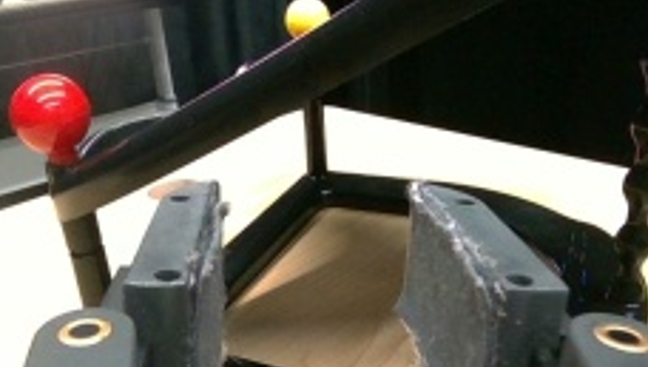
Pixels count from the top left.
<question>Between the point at (x=237, y=342) and the point at (x=365, y=163), which is further from where the shot was taken?</question>
<answer>The point at (x=365, y=163).</answer>
<question>What distance separates the point at (x=640, y=351) from the camera? (in m) No need to be exact.</question>
<answer>0.07m.</answer>
<question>Taking the point at (x=63, y=342) as the closer one, how much farther is the point at (x=362, y=126)? (in m) No need to be exact.</question>
<answer>0.59m.</answer>
<question>Is the point at (x=237, y=52) nearer the camera than the point at (x=46, y=55) is? True or false?</question>
<answer>False.</answer>
